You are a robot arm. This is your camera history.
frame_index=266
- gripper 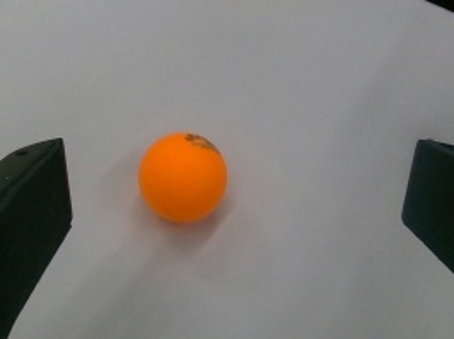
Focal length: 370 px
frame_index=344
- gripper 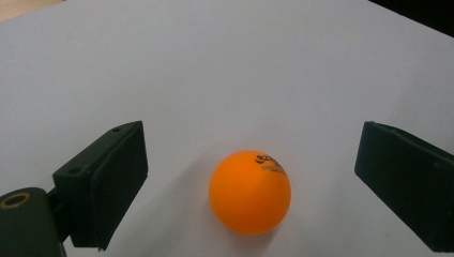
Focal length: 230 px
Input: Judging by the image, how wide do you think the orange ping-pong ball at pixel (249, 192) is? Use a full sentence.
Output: The orange ping-pong ball at pixel (249, 192) measures 3.8cm across.
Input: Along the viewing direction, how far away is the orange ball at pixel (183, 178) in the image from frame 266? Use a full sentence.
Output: From the lens, the orange ball at pixel (183, 178) in the image from frame 266 is about 15.5cm away.
